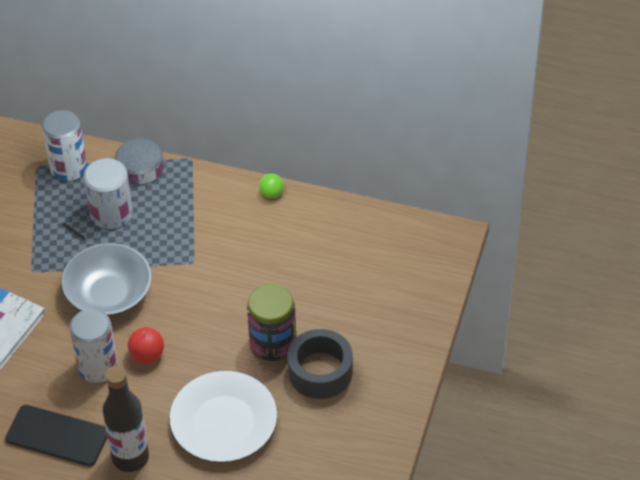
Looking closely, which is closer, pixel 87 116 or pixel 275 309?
pixel 275 309

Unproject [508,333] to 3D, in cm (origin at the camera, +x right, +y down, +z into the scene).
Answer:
(42.0, 20.8, 417.3)

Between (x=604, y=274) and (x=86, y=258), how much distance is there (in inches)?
59.40

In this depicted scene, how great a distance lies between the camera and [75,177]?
130.74 inches

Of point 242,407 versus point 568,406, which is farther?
point 568,406

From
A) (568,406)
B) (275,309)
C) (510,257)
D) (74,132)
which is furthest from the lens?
(568,406)

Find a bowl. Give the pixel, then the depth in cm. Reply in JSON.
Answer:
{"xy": [106, 278], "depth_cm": 318.8}

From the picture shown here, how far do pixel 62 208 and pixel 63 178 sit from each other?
6.1 cm

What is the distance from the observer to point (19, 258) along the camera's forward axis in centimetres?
322.3

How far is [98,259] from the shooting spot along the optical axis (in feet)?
10.47

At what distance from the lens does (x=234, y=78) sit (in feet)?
11.82

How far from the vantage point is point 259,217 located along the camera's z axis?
3.27 m

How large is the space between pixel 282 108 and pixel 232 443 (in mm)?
873

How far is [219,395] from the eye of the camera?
3.04 m

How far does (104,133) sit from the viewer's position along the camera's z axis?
3.86 m

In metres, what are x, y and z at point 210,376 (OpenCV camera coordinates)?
(-0.178, 0.222, 3.042)

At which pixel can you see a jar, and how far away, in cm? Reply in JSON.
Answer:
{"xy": [271, 322], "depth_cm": 299.6}

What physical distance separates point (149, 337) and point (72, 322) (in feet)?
0.45

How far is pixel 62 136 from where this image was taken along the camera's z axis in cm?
323.4
